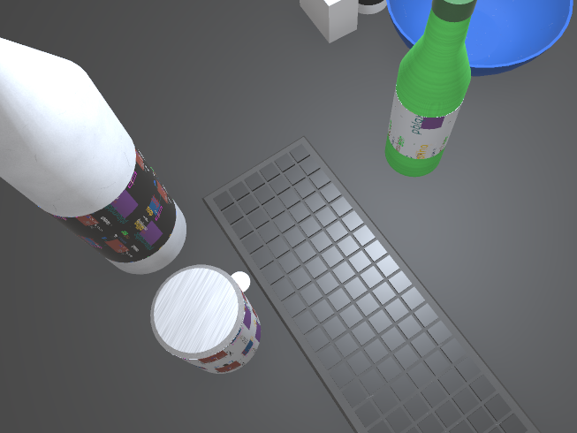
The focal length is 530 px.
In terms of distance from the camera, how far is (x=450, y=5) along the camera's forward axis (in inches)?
14.04

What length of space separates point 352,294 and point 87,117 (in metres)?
0.28

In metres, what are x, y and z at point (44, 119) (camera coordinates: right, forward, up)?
(-0.146, 0.318, 0.058)

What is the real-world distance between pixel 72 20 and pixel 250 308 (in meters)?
0.47

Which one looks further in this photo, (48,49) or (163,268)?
(48,49)

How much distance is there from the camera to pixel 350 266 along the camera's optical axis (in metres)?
0.52

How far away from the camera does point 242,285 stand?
529mm

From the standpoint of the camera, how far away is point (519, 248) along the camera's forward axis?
523 mm

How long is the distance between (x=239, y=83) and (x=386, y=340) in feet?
1.11

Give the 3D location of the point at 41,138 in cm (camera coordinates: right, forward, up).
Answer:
(-14.9, 32.2, 4.7)

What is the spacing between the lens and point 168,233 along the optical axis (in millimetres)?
509

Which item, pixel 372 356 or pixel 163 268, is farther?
pixel 163 268

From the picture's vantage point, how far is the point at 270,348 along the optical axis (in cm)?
50.6

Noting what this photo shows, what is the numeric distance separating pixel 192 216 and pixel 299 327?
0.549 ft

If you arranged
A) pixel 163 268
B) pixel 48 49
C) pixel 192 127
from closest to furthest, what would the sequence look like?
1. pixel 163 268
2. pixel 192 127
3. pixel 48 49

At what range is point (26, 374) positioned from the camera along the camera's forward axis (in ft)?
1.69

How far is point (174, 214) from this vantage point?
0.52 m
